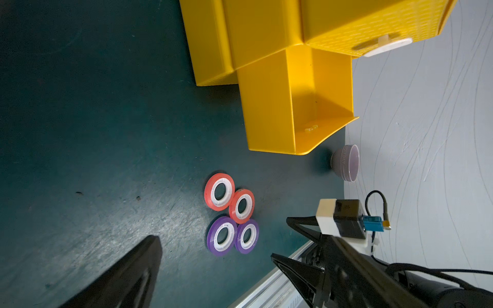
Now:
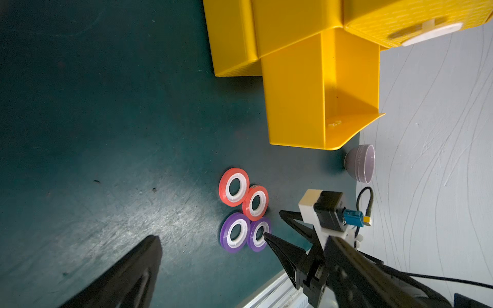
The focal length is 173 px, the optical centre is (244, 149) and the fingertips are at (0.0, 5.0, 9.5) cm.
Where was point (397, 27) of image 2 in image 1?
[356, 42]
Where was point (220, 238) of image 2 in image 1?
[206, 242]
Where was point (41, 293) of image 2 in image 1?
[24, 305]
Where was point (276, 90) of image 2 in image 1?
[251, 99]
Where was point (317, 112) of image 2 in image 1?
[287, 120]
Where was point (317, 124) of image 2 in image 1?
[287, 131]
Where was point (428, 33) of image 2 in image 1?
[384, 46]
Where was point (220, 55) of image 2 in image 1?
[200, 66]
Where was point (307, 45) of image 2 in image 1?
[275, 60]
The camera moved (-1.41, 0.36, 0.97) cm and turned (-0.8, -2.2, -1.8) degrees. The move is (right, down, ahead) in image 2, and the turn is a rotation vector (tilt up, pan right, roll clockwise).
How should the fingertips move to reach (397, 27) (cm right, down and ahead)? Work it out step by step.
In image 1: (356, 42)
Lens distortion: small
Corrected for the turn = (356, 42) rotated by (0.8, 2.2, 1.8) degrees = (370, 40)
Shift in x = 370 - 397 = -27 px
Pixels from centre = 370 - 244 = 126 px
Depth = (focal length * move right - pixels from centre * move ahead) / shift = (173 * (-1.41) - 126 * 0.97) / (-27) = (-243.93 - 122.22) / (-27) = -366.15 / (-27) = 13.6 cm
Right of the camera ~ 12.2 cm
Down from the camera ~ -9.0 cm
From the fingertips = (right, down, depth) - fingertips = (12.2, -9.0, 13.6) - (0.0, 5.0, 9.5) = (12.2, -14.0, 4.1) cm
Between the fingers? no
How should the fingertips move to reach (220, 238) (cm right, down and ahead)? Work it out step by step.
In image 1: (206, 242)
Lens distortion: small, but non-square pixels can throw off triangulation
Depth ~ 24.0 cm
Right of the camera ~ -3.3 cm
Down from the camera ~ 11.6 cm
From the fingertips = (right, down, depth) - fingertips = (-3.3, 11.6, 24.0) - (0.0, 5.0, 9.5) = (-3.3, 6.6, 14.5) cm
Between the fingers? no
